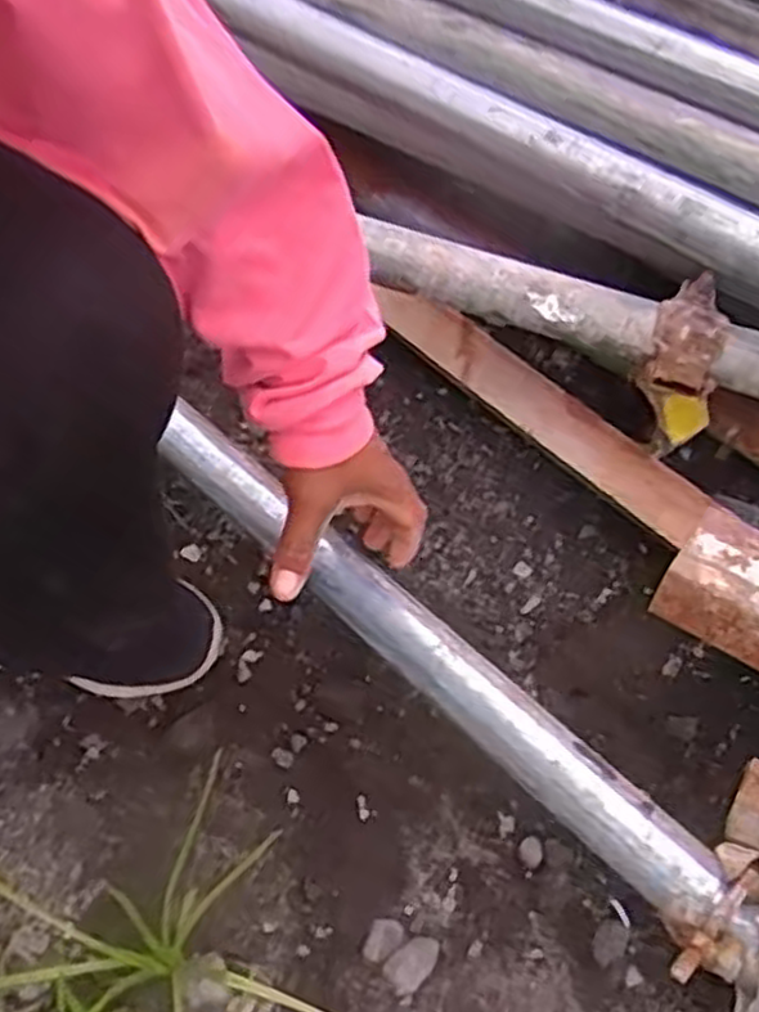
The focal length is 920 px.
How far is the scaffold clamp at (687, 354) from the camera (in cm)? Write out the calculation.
Edge pixels: (702, 272), (659, 459)
Real size ≈ 14.9 cm
Size in the image = √((702 - 659)² + (459 - 272)²) = 192 px
Distance = focal length · real size / size in the image = 920 · 14.9 / 192 = 71.4 cm
